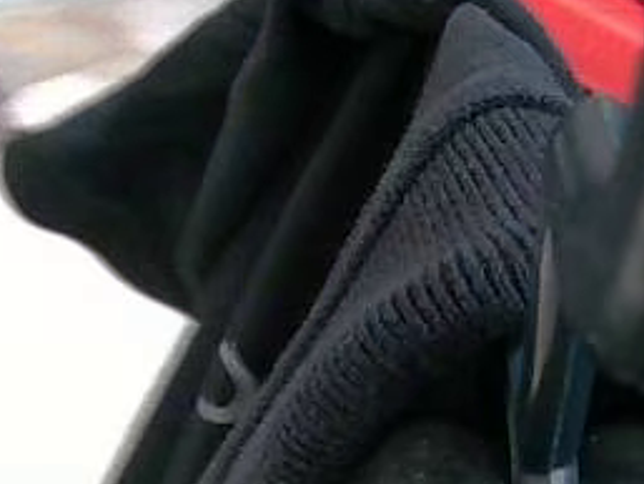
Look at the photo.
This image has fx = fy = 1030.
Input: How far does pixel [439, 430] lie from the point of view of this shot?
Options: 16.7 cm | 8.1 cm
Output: 8.1 cm
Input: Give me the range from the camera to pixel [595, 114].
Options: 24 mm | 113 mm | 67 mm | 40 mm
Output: 67 mm
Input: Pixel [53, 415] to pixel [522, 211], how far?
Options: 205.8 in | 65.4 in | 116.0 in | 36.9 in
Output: 36.9 in
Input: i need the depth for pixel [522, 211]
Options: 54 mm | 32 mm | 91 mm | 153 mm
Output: 91 mm
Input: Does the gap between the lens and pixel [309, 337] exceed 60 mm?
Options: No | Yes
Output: Yes
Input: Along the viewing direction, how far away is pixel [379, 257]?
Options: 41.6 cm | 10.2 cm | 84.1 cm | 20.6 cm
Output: 10.2 cm
